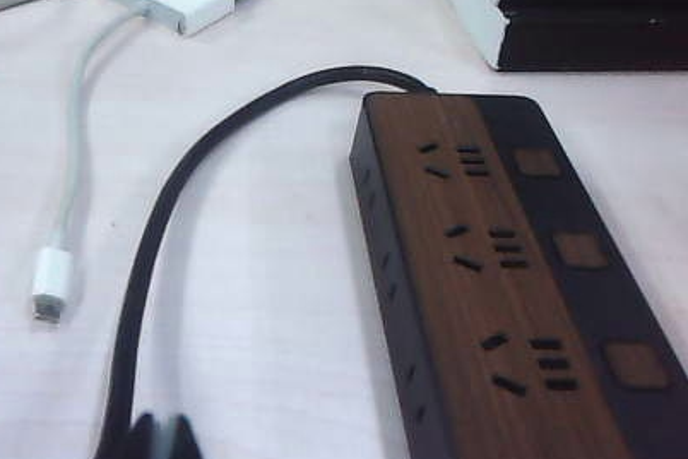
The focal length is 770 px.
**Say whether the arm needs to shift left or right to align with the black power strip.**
Right.

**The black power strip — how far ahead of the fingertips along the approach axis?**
10.2 cm.

